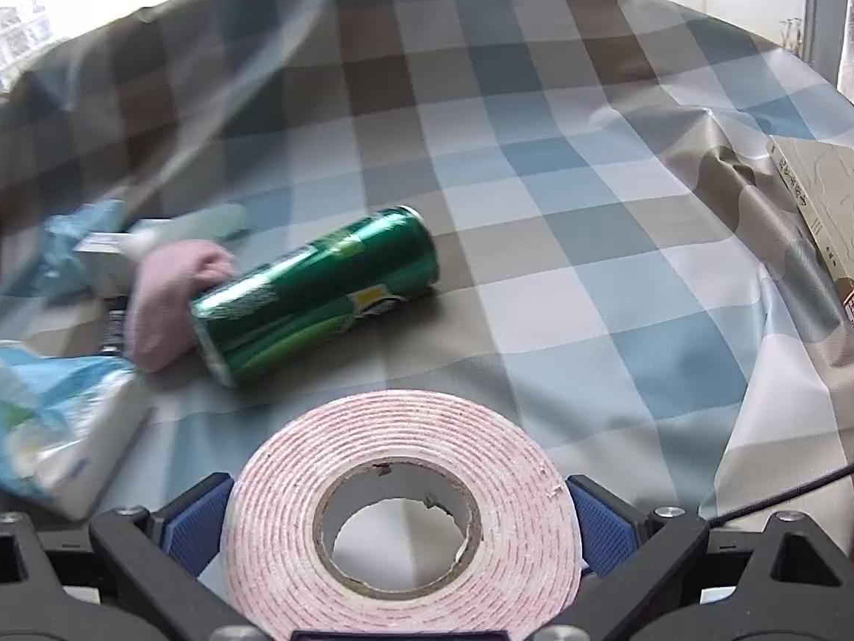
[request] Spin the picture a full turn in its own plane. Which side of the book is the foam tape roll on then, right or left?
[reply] left
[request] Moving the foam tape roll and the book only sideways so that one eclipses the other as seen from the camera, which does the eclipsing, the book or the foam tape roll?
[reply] the foam tape roll
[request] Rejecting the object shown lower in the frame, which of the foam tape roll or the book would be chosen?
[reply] the book
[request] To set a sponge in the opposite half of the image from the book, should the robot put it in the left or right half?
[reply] left
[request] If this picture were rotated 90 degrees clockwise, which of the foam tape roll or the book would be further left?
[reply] the foam tape roll
